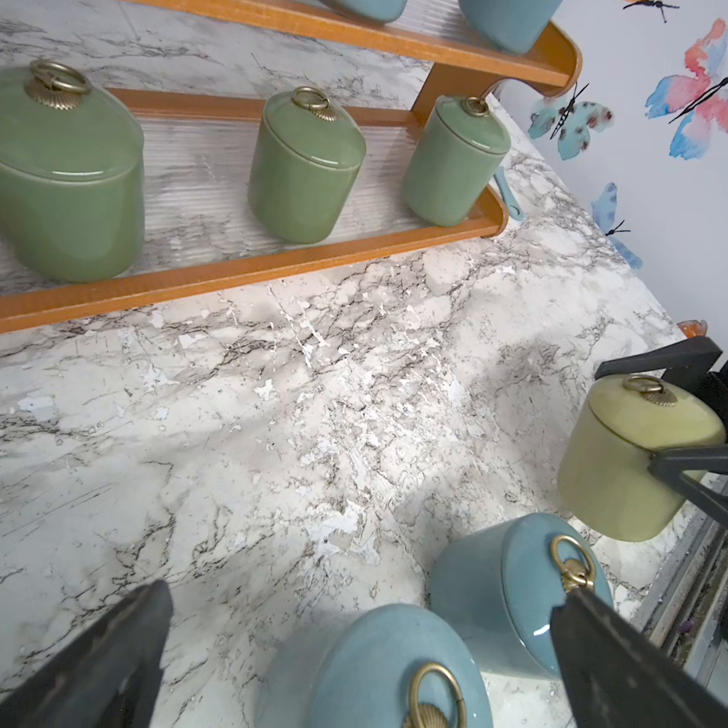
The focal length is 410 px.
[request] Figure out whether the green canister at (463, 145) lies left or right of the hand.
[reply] Right.
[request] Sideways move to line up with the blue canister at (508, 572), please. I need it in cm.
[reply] 7.5 centimetres to the right.
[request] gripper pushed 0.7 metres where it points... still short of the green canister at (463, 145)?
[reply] No.
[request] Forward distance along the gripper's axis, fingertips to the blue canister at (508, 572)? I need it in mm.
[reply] Approximately 77 millimetres.
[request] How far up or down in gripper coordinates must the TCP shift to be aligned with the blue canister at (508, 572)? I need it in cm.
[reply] 8.8 centimetres down.
